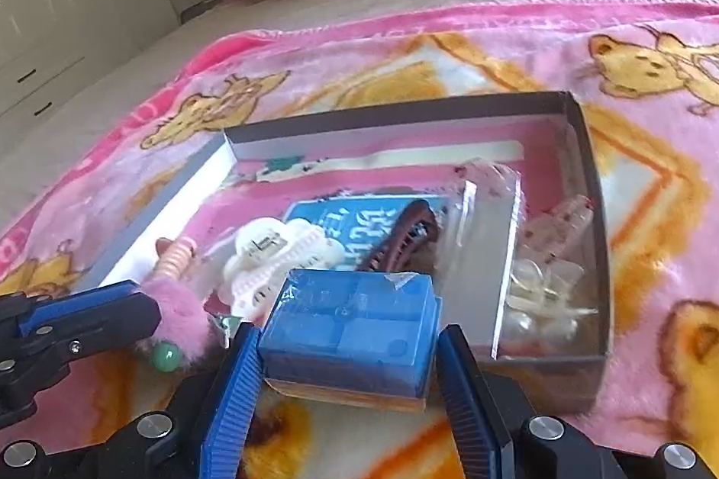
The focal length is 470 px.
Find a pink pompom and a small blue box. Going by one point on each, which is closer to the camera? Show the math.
Pink pompom: pixel (185, 324), depth ≈ 18.2 cm
Small blue box: pixel (351, 338), depth ≈ 11.0 cm
Depths: 11.0 < 18.2
Closer to the camera: small blue box
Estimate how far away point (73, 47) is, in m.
2.165
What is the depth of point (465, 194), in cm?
21.5
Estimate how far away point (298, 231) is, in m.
0.260
